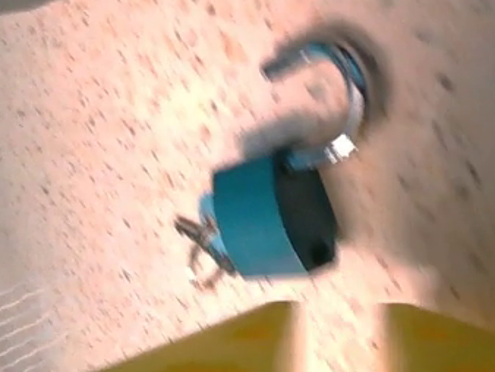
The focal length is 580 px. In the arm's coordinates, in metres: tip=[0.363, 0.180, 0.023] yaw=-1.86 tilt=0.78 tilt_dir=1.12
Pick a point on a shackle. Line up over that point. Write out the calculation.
Shackle: at (355, 104)
Spot straight below the gripper: (394, 291)
Gap right in the picture ≈ -0.006 m
Gap up in the picture ≈ 0.035 m
Picture right, in the arm's axes = (cos(yaw), sin(yaw)) = (cos(-1.86), sin(-1.86)) = (-0.285, -0.958)
Picture up, in the arm's axes = (-sin(yaw), cos(yaw)) = (0.958, -0.285)
Move = gap right × picture right + gap up × picture up = -0.006 × (-0.285, -0.958) + 0.035 × (0.958, -0.285) = (0.035, -0.004) m
New position = tip + move = (0.363, 0.180) + (0.035, -0.004) = (0.398, 0.176) m
Distance to move = √(0.035² + (-0.004)²) = 0.035 m
Already lined up (within 0.02 m)? 0.035 ≥ 0.02, so no
